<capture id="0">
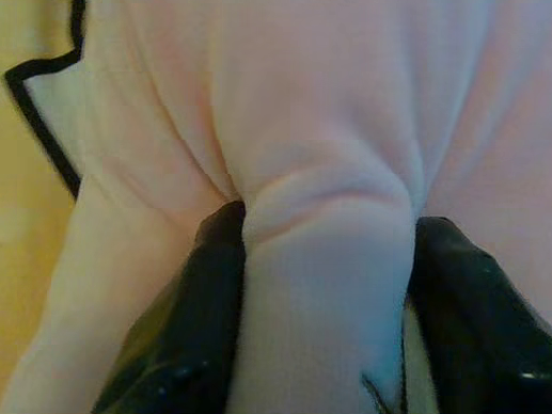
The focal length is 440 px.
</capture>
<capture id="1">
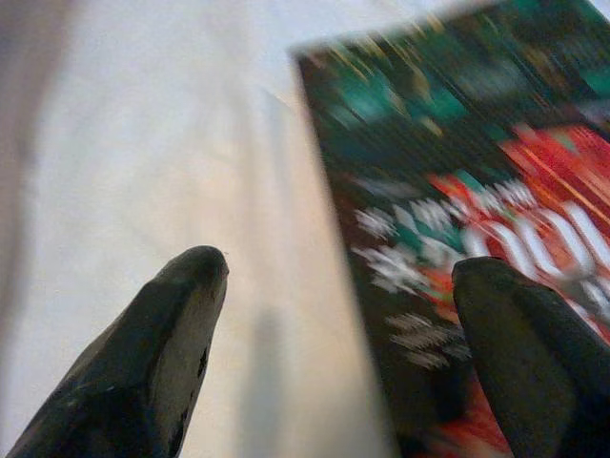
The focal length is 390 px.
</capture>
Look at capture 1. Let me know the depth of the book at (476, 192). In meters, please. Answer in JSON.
{"answer_m": 0.145}
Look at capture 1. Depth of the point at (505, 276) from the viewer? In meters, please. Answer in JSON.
{"answer_m": 0.081}
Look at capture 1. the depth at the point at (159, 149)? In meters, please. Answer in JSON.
{"answer_m": 0.199}
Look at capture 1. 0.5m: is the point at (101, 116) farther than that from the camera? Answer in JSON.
{"answer": false}
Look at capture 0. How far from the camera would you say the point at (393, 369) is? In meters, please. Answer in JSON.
{"answer_m": 0.065}
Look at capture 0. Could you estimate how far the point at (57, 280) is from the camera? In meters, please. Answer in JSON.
{"answer_m": 0.106}
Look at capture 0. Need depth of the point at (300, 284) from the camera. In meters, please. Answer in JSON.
{"answer_m": 0.064}
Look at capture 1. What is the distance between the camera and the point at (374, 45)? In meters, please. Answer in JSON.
{"answer_m": 0.196}
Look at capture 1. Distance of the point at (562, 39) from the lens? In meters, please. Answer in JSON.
{"answer_m": 0.167}
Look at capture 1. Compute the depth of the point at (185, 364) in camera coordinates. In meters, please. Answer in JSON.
{"answer_m": 0.074}
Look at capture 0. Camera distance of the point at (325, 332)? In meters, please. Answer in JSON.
{"answer_m": 0.061}
